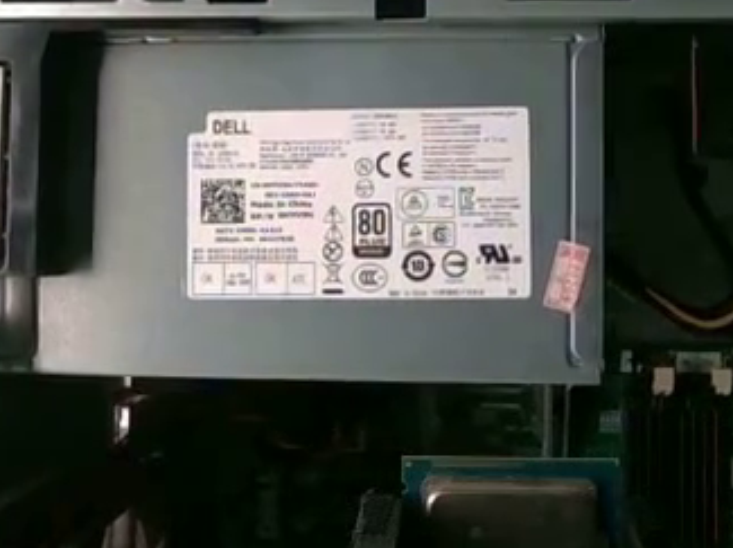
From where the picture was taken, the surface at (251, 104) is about 8 in away.
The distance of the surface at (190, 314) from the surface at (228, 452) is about 6 in.
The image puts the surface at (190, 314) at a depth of 8 in.
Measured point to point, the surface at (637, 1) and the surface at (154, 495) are 8 in apart.
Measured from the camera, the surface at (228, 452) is 14 in away.
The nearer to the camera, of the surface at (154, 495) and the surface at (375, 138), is the surface at (375, 138).
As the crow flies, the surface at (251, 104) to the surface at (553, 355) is 3 in.
